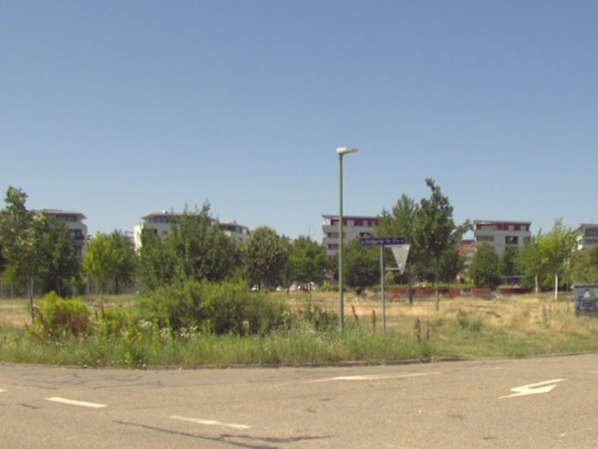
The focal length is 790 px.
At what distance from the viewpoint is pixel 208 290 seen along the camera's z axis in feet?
68.1

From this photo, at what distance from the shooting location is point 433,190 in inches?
1568

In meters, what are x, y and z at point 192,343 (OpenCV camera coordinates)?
(-2.63, 2.85, 19.25)

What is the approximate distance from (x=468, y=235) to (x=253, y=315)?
21344 mm

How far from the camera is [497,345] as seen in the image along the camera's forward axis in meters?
24.9

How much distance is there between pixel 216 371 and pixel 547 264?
2439 inches

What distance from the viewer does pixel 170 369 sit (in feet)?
60.0

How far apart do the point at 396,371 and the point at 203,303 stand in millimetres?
5301

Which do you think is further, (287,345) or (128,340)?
(128,340)

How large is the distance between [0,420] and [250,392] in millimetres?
4733

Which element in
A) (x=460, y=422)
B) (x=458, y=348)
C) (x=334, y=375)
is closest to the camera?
(x=460, y=422)

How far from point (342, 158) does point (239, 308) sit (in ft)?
15.1

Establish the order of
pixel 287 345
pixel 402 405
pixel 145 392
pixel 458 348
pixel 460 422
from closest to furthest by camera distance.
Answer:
1. pixel 460 422
2. pixel 402 405
3. pixel 145 392
4. pixel 287 345
5. pixel 458 348

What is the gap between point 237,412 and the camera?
11.4 m

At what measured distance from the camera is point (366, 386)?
48.9ft

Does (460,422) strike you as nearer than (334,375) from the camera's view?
Yes

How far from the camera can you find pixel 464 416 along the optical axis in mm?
10495

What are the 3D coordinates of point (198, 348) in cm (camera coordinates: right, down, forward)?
(-239, 287, 1865)

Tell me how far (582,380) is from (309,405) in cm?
625

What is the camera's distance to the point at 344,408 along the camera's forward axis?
11613 millimetres

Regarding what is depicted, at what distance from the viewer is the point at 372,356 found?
18983mm

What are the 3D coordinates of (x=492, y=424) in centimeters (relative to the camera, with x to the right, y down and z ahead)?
(243, 243, 975)

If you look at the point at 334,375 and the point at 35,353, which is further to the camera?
the point at 35,353
